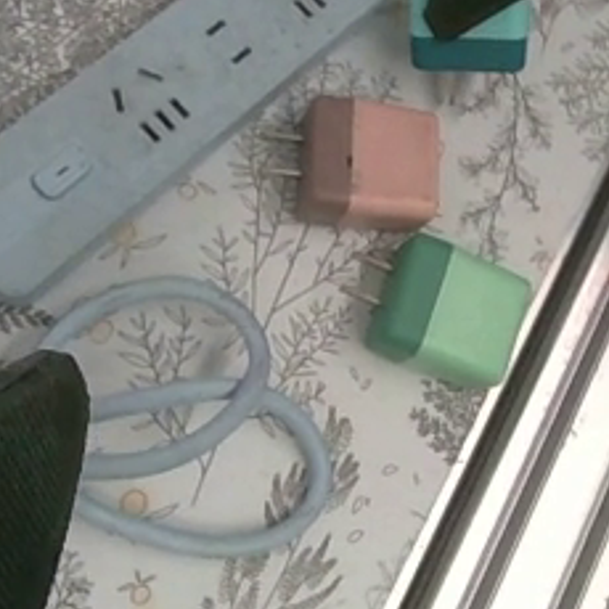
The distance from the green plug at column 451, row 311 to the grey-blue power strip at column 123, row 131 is 12.2 centimetres.
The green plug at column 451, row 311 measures 4.8 centimetres across.
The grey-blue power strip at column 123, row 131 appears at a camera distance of 33.0 centimetres.
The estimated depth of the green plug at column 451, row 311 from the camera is 34.7 centimetres.
